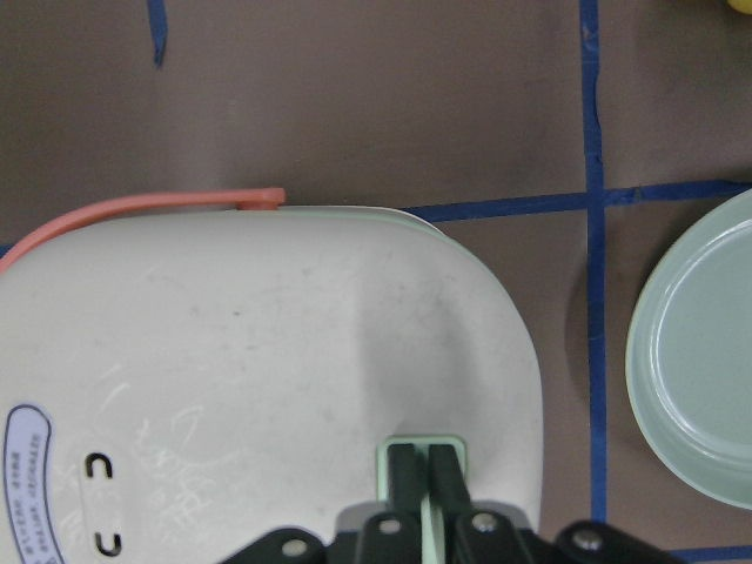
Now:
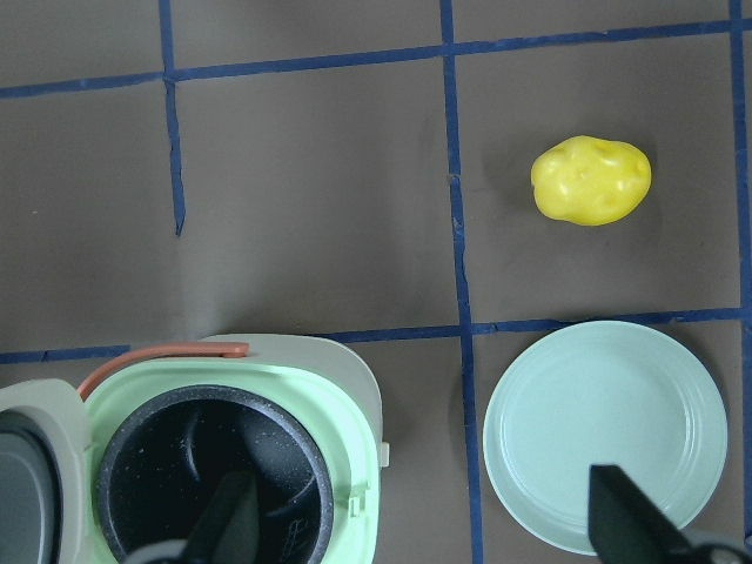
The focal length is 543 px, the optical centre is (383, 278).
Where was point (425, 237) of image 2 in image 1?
[539, 57]
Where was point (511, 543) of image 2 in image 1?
[647, 497]
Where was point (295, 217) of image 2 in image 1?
[337, 30]
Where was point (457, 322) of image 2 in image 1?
[583, 188]
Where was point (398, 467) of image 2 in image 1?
hidden
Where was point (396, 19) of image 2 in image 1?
out of view
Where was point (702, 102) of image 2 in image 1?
out of view
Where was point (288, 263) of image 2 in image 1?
[328, 104]
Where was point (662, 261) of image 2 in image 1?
out of view
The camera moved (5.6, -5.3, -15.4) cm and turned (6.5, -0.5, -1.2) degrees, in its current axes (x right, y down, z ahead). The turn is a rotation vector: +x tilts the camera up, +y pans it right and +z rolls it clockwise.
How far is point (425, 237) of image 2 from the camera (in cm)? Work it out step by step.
In image 1: (539, 57)
Lens distortion: small
With the camera's turn undone = (539, 57) rotated by (-6.5, 0.5, 1.2) degrees = (542, 129)
Parallax in x = 542 − 425 = 117 px
Pixels from centre = 542 − 383 = 159 px
Depth = (focal length × move right − pixels from centre × move ahead) ÷ parallax = (543 × 5.6 − 159 × (-15.4)) ÷ 117 = (3040.8 − (-2448.6)) ÷ 117 = 5489.4 ÷ 117 = 46.9 cm
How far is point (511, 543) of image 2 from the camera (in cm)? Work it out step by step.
In image 1: (647, 497)
Lens distortion: small
With the camera's turn undone = (647, 497) rotated by (-6.5, 0.5, 1.2) degrees = (662, 580)
Parallax in x = 662 − 511 = 151 px
Pixels from centre = 662 − 383 = 279 px
Depth = (focal length × move right − pixels from centre × move ahead) ÷ parallax = (543 × 5.6 − 279 × (-15.4)) ÷ 151 = (3040.8 − (-4296.6)) ÷ 151 = 7337.4 ÷ 151 = 48.6 cm
